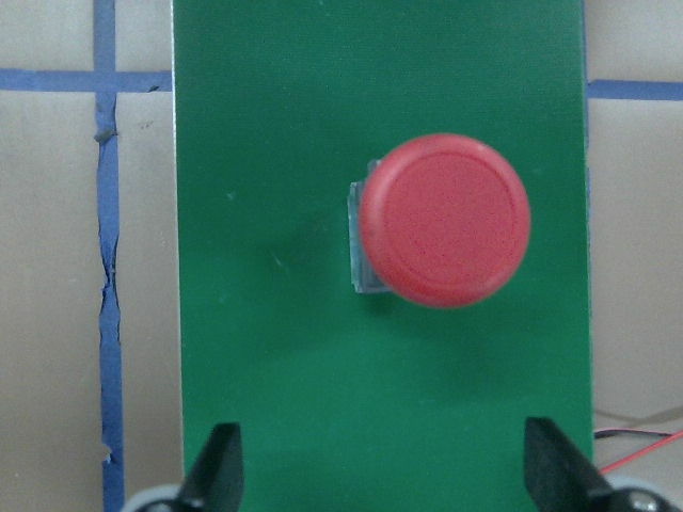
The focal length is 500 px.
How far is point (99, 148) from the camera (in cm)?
23.8
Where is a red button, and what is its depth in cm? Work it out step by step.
Position in the image: (444, 218)
Opposite edges: (444, 134), (444, 306)
Size in the image = 306 − 134 = 172 px
True size ≈ 4.5 cm
Distance = focal length × true size ÷ size in the image = 500 × 4.5 ÷ 172 = 13.1 cm
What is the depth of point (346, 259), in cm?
17.8
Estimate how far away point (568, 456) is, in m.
0.122
